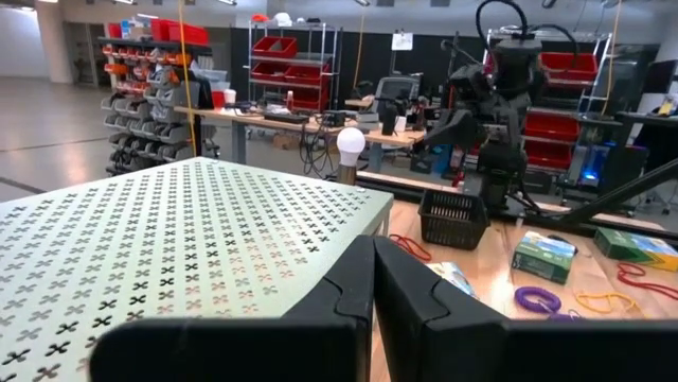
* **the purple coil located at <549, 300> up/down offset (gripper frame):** down: 22.4 centimeters
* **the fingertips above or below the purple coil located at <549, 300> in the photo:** above
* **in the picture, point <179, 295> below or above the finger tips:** below
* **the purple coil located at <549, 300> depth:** 44.1 centimeters
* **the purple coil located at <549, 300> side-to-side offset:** right: 25.7 centimeters
